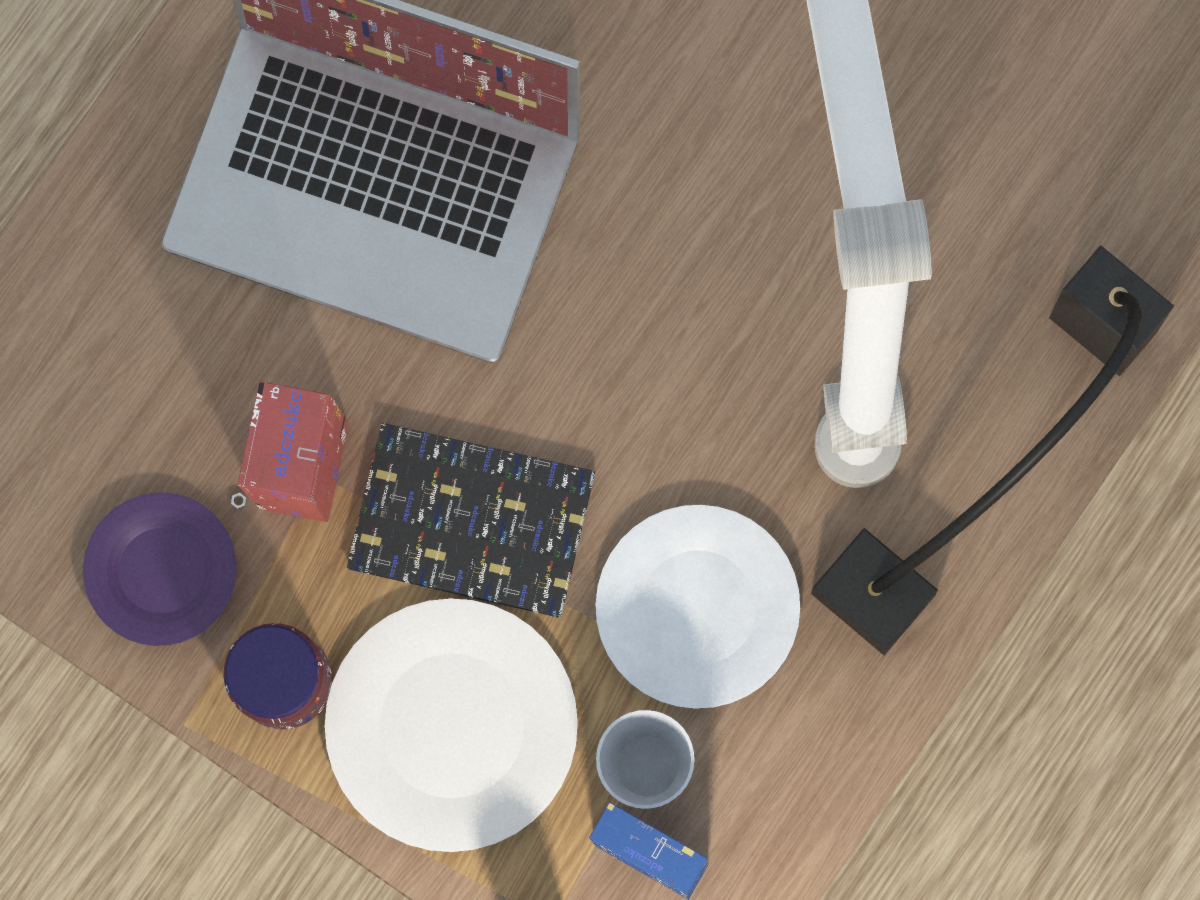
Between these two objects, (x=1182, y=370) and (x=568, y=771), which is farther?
(x=1182, y=370)

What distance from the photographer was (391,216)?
364.3 centimetres

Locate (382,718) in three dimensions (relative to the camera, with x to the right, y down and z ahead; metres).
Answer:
(-0.198, 0.244, 3.587)

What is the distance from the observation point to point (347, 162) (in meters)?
3.651

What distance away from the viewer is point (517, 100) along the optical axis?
3.591 metres

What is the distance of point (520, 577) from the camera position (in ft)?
11.776

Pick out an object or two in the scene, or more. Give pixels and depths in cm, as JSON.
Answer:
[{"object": "plate", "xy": [697, 606], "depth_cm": 359.2}, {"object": "box", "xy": [293, 451], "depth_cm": 345.1}]

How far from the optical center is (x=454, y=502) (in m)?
3.601

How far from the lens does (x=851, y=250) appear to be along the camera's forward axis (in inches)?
113.29

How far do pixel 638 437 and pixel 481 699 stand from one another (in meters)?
0.280

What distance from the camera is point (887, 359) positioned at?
10.355ft

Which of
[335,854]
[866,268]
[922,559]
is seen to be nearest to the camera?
[866,268]

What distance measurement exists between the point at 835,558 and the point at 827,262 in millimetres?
274

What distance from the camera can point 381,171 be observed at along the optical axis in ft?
11.972

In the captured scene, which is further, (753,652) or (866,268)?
(753,652)

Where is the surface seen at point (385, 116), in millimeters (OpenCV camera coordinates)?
(-199, -309, 3656)

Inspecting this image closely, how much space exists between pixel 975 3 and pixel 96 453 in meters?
0.914

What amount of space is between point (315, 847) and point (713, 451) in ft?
2.828
